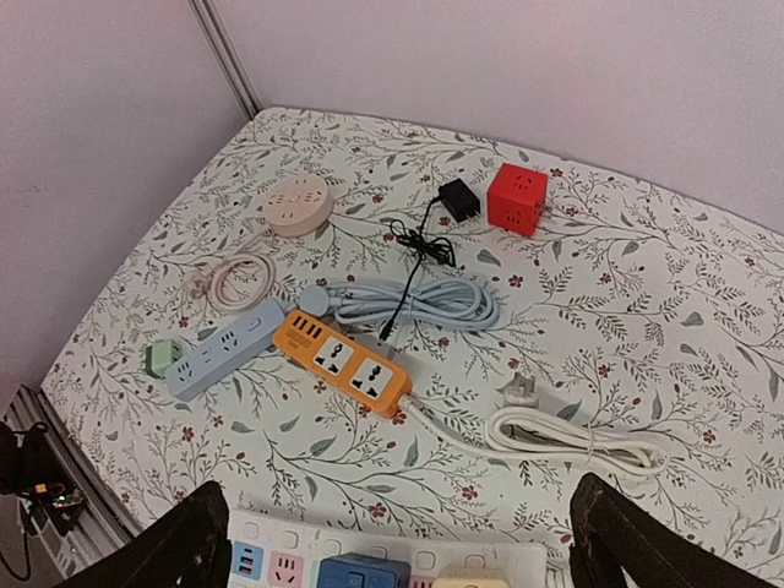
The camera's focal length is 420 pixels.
### If you kept only the pixel columns with index below width / 2, would the white power strip at 271,545 still be visible?
yes

### If the photo is revealed on screen with an upward wipe, which of the orange power strip at 376,382 or the white power strip at 271,545 shows up first?
the white power strip

### Suppose you tipped the photo onto its side so its top edge faced right. Which of the white power strip at 271,545 or the orange power strip at 376,382 would sit nearer the left edge?
the white power strip

